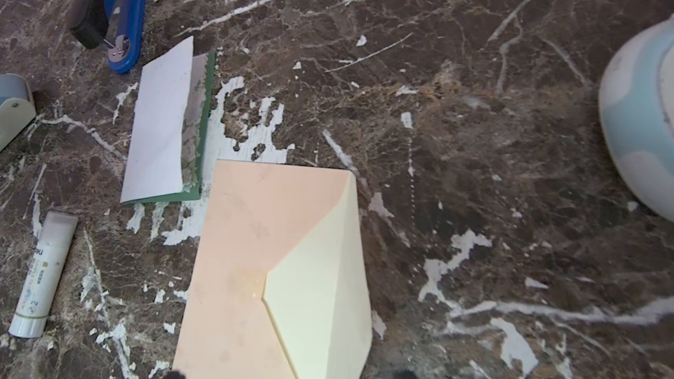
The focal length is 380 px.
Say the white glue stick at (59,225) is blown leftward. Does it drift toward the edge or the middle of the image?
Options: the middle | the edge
the edge
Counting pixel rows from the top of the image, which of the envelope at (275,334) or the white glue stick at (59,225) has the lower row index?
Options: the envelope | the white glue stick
the white glue stick
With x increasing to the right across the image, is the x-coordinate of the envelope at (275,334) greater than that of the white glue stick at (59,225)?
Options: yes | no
yes
